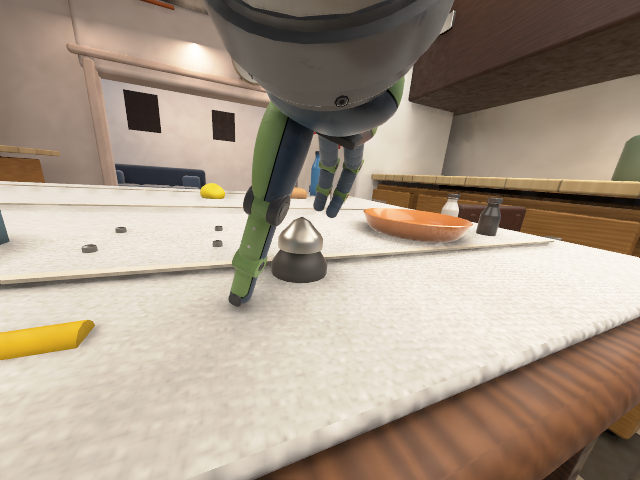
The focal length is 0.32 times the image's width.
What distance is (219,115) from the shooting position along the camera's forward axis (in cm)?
493.0

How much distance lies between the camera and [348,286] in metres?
0.207

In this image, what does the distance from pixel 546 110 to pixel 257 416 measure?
263.3 cm

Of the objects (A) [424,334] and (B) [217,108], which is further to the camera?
(B) [217,108]

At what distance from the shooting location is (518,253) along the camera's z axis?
0.359m

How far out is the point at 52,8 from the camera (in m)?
2.375

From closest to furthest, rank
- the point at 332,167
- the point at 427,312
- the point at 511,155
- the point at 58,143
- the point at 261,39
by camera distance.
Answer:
the point at 261,39, the point at 427,312, the point at 332,167, the point at 511,155, the point at 58,143

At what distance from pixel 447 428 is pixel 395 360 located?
34mm

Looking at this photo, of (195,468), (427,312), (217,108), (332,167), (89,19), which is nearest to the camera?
(195,468)

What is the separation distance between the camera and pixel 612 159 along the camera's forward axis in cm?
145.7

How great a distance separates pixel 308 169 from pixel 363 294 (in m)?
3.164

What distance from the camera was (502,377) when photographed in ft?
0.445

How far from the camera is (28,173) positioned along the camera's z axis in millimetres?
2133

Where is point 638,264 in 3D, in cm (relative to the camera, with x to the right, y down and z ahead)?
(48.4, 3.7, 34.7)

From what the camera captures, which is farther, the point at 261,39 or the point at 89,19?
the point at 89,19

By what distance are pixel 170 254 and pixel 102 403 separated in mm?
184

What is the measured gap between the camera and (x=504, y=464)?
0.098m

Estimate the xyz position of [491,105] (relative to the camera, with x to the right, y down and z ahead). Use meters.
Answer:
(1.466, -1.150, 1.952)

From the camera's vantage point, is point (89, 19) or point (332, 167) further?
point (89, 19)

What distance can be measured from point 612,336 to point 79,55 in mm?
4196

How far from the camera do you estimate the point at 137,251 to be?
253 mm

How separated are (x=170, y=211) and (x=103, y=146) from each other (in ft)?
10.932

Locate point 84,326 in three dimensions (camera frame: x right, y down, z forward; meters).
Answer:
(-0.129, 0.047, 0.125)
